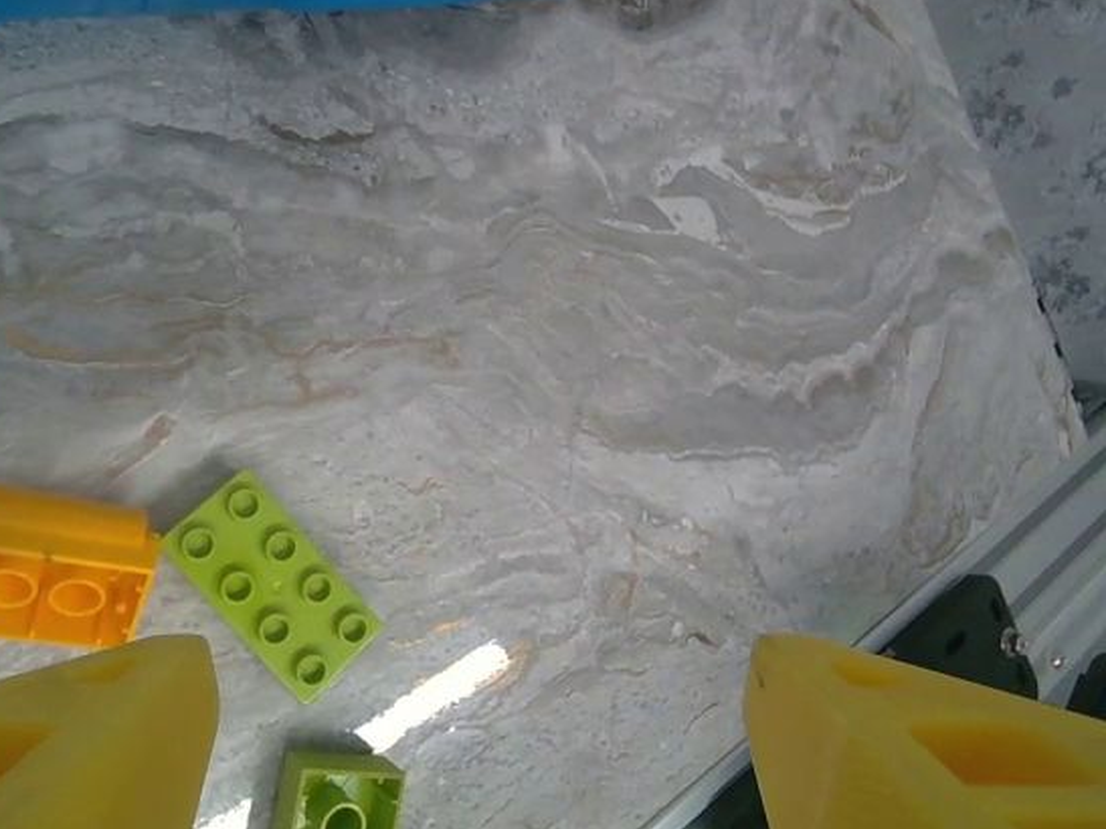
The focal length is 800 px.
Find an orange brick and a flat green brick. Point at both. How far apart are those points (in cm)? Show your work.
Orange brick: at (41, 569), depth ≈ 19.2 cm
Flat green brick: at (271, 585), depth ≈ 22.4 cm
Gap across the image ≈ 5.0 cm
Depth gap = 22.4 − 19.2 = 3.2 cm
Total distance = √(gap across the image² + depth gap²) = √(5.0² + 3.2²) = 5.9 cm
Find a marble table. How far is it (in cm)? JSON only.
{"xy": [662, 360], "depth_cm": 32.2}
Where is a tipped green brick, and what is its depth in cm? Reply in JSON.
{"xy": [340, 811], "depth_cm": 22.8}
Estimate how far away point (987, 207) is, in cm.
44.0
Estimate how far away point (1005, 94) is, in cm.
49.5
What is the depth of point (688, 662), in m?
0.31
